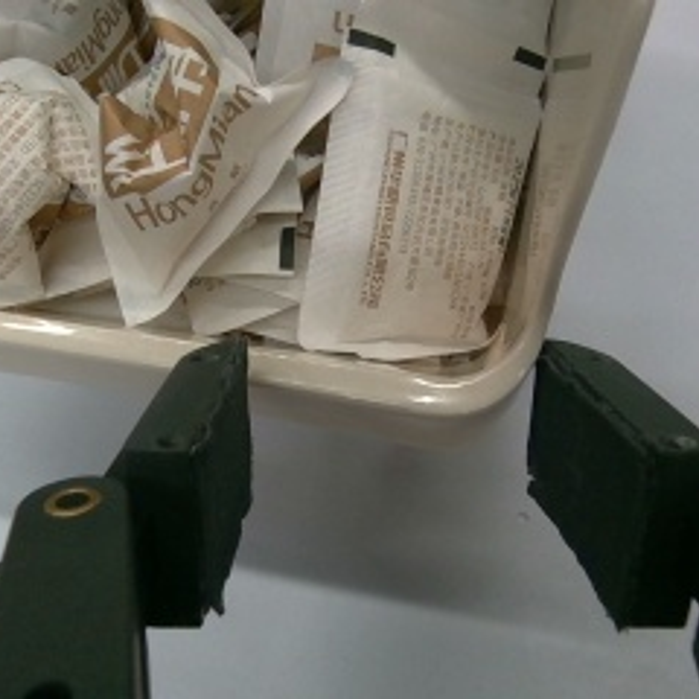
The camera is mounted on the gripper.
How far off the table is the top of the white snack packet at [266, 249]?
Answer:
0.055 m
